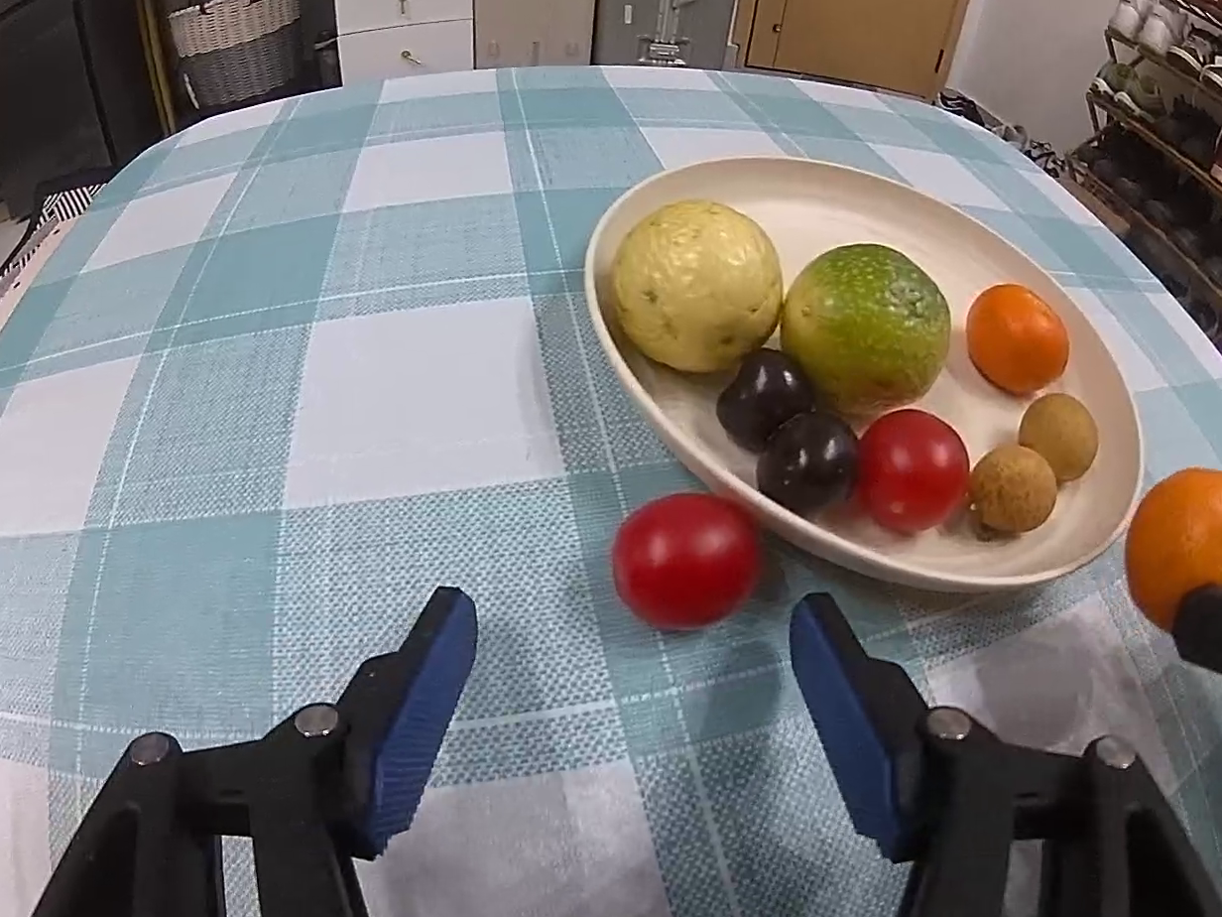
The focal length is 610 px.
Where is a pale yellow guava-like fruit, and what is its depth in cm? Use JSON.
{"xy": [696, 284], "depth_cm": 14.4}
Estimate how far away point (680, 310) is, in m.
0.146
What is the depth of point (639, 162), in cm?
27.6
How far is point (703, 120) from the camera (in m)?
0.323
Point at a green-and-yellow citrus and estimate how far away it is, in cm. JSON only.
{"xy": [866, 327], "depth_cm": 13.9}
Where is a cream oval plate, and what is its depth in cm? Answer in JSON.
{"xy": [845, 181], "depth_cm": 23.8}
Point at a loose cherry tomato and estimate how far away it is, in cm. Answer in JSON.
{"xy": [687, 558], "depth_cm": 11.6}
